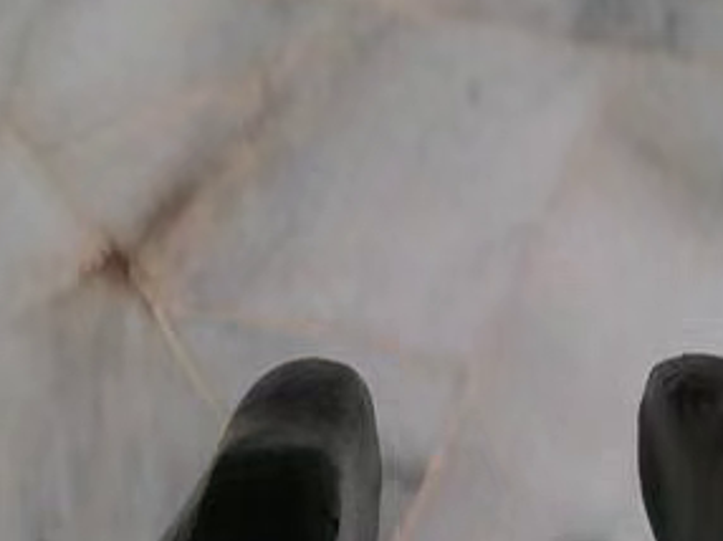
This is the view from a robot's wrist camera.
Tell me the distance between the camera and point [549, 39]. In centimeters, please. Round it. Digits only.
Answer: 71
Find the depth of point [600, 193]. In centimeters, please. Round it. Digits only.
Answer: 68
What's the straight distance from point [580, 208] over to point [398, 18]? In centimeters, please. Round it. Digits only.
Answer: 19
Determine the distance from point [39, 527] to point [307, 18]. In centimeters, please. Round it. Digits only.
Answer: 41
Is point [39, 527] less than 100 centimetres out from the lens? (Y/N)
Answer: Y.
Camera distance of point [307, 18]? In centimeters, please. Round it. Digits only.
Answer: 75
In this picture, how far from the camera is point [580, 208]? In centimeters, please. Round it. Digits only.
Answer: 68
